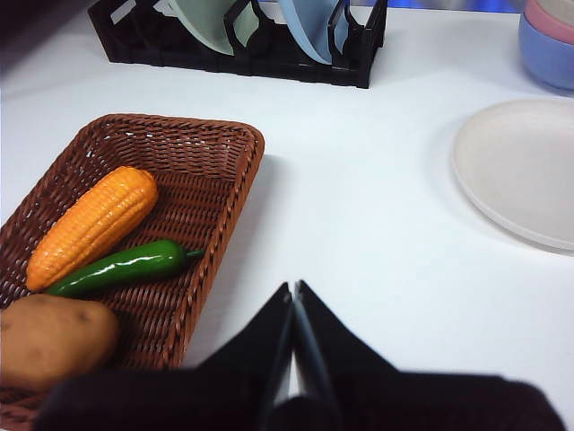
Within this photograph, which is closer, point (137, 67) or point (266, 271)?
point (266, 271)

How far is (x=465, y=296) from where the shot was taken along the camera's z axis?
1.111ft

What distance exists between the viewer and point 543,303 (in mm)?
329

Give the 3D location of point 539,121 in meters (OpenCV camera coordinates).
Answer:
(0.272, -0.103, 0.451)

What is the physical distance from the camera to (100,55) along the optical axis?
2.164 feet

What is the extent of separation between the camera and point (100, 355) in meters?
0.282

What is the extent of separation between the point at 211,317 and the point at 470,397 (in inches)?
12.22

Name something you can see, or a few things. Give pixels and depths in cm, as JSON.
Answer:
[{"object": "dark green cucumber", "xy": [121, 266], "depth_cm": 33.1}, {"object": "basket", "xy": [211, 145], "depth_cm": 41.5}, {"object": "tan potato", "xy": [49, 337], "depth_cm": 26.4}, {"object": "orange corn", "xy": [92, 225], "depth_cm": 34.5}]

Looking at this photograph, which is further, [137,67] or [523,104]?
[137,67]

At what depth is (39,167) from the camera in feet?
1.600

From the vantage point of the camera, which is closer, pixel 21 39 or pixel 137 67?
pixel 137 67

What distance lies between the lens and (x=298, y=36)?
485mm

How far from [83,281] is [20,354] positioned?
78mm

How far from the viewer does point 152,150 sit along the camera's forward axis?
0.437m

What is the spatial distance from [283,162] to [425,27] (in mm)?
362

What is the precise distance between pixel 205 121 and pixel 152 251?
0.147 metres

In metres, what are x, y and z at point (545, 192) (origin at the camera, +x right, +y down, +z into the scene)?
(0.246, -0.021, 0.398)

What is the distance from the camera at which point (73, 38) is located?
70.6cm
